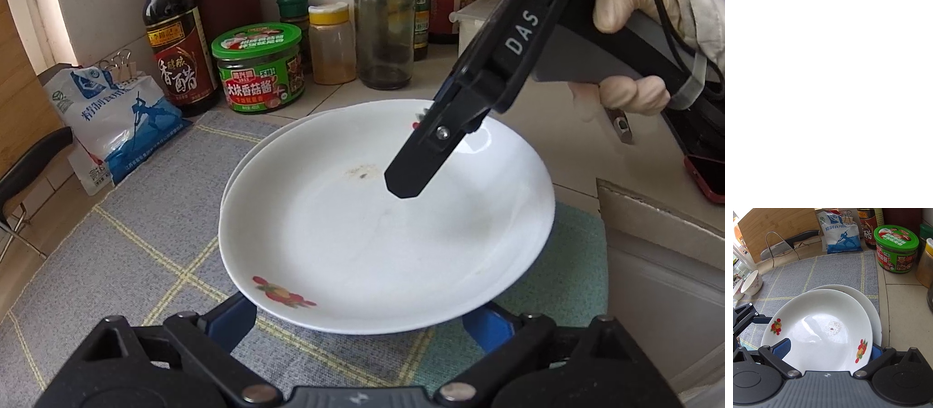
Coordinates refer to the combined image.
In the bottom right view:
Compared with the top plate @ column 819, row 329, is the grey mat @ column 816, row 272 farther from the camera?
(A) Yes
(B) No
A
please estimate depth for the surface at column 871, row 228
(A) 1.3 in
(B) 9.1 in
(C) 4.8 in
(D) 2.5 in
B
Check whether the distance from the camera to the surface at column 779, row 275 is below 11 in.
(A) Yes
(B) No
B
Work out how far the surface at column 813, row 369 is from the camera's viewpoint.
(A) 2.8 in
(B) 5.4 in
B
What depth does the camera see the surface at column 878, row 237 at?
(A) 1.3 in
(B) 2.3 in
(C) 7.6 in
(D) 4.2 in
C
